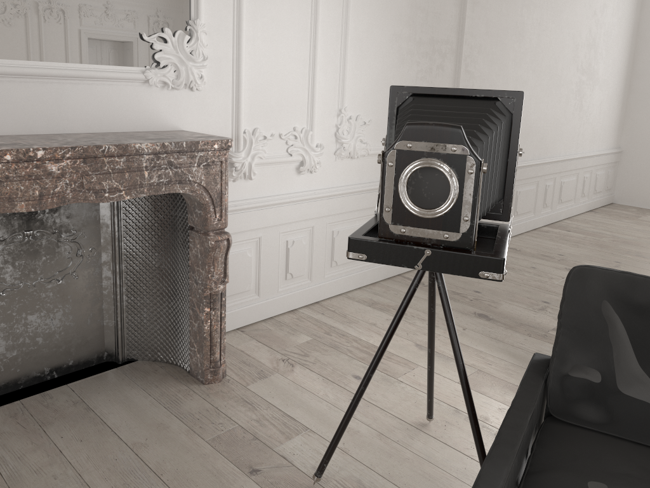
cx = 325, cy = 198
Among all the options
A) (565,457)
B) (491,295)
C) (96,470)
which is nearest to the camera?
(565,457)

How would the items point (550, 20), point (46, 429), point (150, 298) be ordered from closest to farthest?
point (46, 429), point (150, 298), point (550, 20)

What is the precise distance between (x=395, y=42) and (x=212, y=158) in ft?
6.82

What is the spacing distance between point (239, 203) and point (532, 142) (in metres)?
3.91

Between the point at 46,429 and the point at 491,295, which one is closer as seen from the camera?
the point at 46,429

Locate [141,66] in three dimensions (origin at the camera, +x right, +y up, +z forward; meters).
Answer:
(-0.91, 0.66, 2.78)

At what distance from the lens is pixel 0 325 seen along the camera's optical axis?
2619 millimetres

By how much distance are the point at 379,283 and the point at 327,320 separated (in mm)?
870

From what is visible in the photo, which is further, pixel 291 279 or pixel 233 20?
pixel 291 279

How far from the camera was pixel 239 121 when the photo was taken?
322 cm

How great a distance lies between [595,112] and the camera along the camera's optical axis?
7.19 m

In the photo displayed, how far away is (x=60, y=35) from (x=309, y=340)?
2.11 m

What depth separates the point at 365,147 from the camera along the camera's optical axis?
13.3 feet

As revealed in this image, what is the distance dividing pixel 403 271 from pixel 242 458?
261 centimetres

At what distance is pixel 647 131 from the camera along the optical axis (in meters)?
7.87

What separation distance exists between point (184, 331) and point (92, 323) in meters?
0.49

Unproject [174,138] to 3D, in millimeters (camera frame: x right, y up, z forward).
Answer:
(-695, 280, 2587)

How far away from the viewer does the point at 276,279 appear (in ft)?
12.0

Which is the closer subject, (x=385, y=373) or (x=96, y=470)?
(x=96, y=470)

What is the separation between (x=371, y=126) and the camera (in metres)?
4.10

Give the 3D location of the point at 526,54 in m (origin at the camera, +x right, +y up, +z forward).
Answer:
(2.02, 1.44, 5.61)

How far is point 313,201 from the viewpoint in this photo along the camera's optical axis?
378 centimetres

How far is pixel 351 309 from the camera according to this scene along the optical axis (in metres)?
3.89
